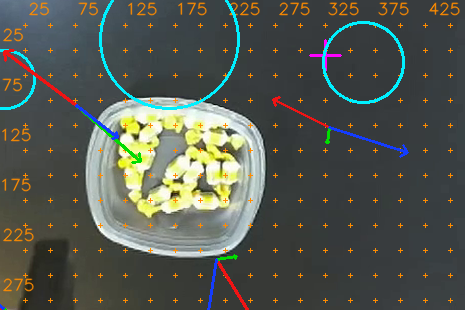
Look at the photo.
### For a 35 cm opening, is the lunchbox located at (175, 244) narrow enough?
Yes

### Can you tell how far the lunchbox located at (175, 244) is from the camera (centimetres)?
79.5 cm

